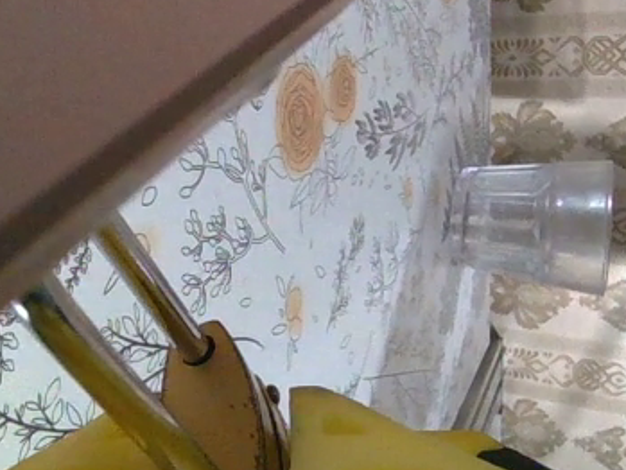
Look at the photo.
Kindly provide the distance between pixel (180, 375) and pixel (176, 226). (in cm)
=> 9.5 centimeters
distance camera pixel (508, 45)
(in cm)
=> 59.3 centimeters
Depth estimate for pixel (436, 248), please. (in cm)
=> 43.7 centimeters
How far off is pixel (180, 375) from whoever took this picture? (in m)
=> 0.092 meters
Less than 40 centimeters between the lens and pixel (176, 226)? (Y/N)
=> Y
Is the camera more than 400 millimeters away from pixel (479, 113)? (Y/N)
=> Y
